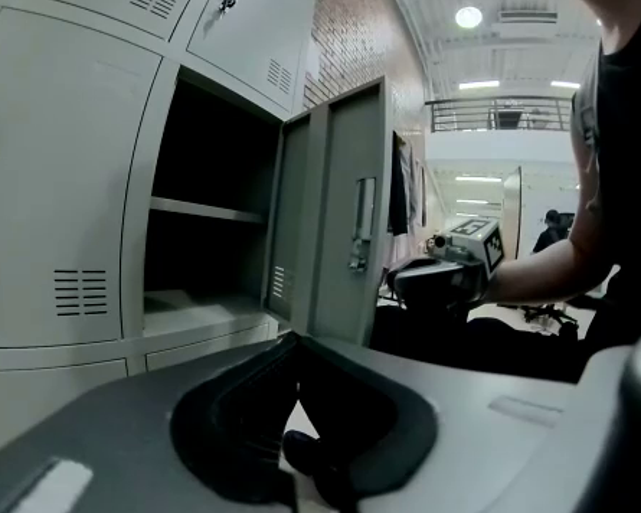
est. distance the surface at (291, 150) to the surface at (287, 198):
10.3 centimeters
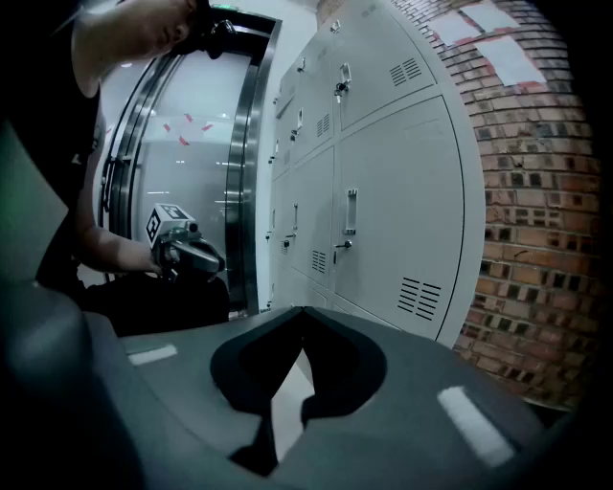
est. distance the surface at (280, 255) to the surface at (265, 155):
68.9 centimeters
